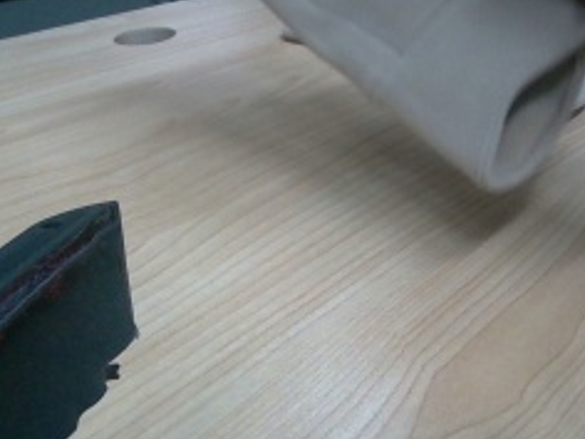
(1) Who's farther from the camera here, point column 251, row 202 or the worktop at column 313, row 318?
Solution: Point column 251, row 202
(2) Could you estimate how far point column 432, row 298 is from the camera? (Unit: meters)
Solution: Approx. 0.183m
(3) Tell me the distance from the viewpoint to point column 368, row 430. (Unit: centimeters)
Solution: Approx. 14.5cm
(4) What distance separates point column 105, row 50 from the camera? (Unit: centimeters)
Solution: Approx. 42.8cm
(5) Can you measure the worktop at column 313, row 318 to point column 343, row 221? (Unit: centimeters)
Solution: Approx. 5.5cm
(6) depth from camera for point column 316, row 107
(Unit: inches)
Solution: Approx. 12.5in
